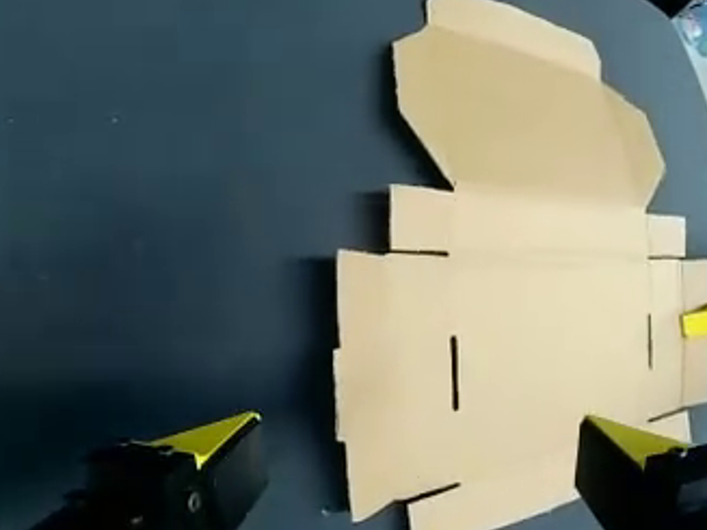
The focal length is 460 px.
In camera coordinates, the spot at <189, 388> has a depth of 7.8 inches.
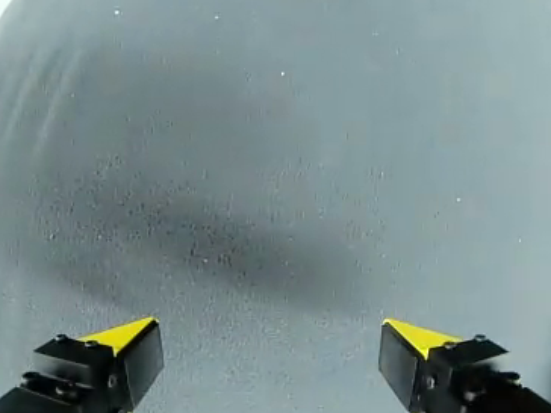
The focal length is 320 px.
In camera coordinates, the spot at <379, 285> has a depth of 5.9 inches.
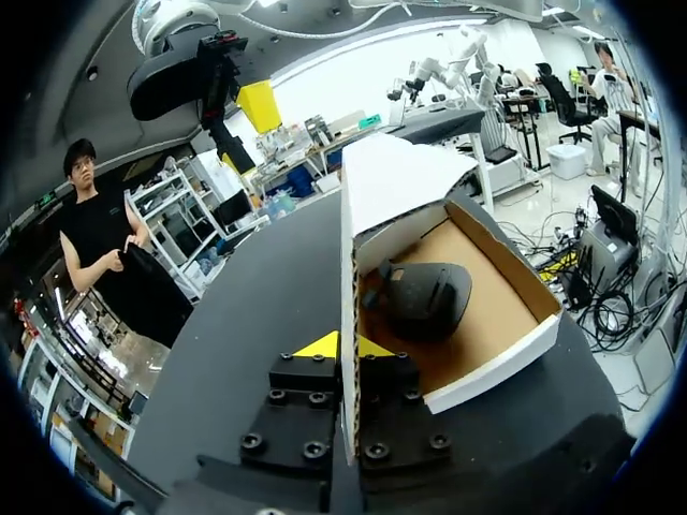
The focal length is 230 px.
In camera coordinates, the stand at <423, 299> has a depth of 7.0 inches.
